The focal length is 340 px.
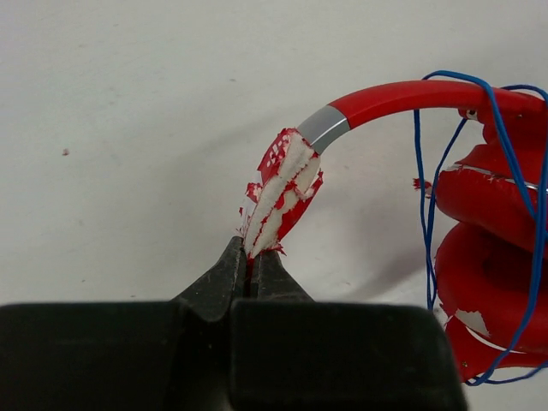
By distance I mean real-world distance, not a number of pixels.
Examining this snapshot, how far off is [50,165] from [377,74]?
308 millimetres

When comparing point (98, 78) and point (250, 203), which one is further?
point (98, 78)

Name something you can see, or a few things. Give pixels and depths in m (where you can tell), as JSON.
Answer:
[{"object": "thin blue cord", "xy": [430, 214]}, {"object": "headband", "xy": [385, 98], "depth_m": 0.108}]

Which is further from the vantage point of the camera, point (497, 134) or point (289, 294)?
point (497, 134)

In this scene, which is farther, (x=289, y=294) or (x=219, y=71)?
(x=219, y=71)

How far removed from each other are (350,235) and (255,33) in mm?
201

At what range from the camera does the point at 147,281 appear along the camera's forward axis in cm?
29.6

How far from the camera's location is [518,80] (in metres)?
0.29

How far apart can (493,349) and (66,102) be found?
0.38 meters

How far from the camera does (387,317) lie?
0.03 meters

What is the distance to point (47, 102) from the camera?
1.018ft

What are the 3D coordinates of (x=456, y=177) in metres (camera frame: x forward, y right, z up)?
(0.139, 0.079, 0.013)

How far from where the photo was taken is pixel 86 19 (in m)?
0.31

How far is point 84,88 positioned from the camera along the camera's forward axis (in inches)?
12.18

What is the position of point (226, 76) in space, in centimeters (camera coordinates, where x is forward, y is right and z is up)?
(30.4, -3.7, 12.0)

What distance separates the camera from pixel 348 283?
28.8cm

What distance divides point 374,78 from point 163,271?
0.25m

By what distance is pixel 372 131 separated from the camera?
295 mm
